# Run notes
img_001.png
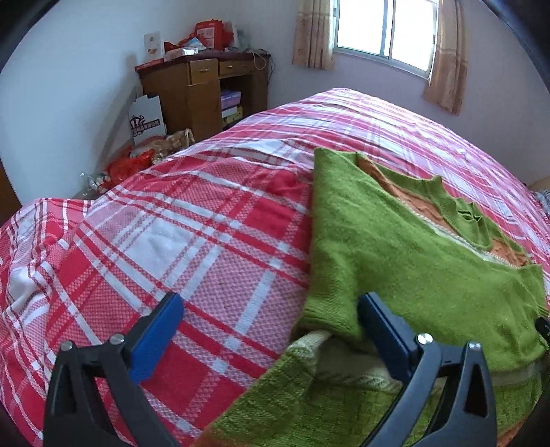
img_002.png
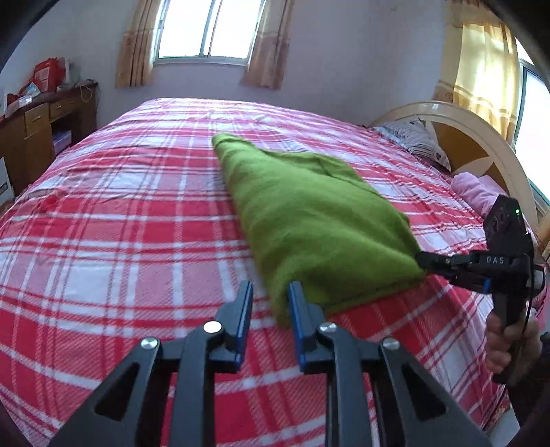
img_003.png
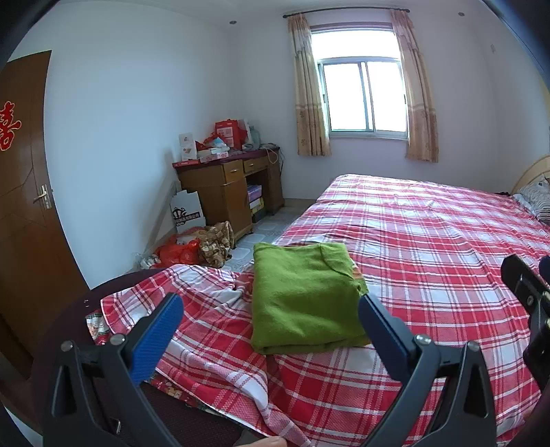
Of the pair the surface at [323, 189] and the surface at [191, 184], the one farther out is the surface at [323, 189].
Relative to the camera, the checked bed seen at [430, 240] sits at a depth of 49.9 cm.
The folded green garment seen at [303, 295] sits 32.5 cm from the camera.
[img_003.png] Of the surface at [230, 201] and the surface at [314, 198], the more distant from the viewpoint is the surface at [314, 198].
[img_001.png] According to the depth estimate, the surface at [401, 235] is 12.9 cm from the camera.
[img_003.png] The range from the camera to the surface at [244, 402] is 19.7 cm.
